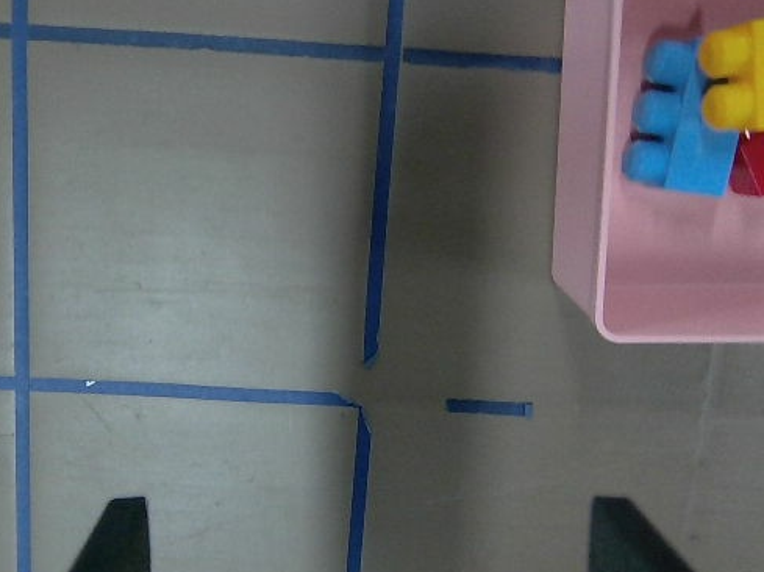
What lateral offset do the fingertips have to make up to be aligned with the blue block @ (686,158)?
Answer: Right by 0.212 meters
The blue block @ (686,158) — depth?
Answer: 0.445 meters
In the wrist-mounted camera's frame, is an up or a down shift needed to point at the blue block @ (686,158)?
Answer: Up
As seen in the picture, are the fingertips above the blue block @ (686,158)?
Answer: No
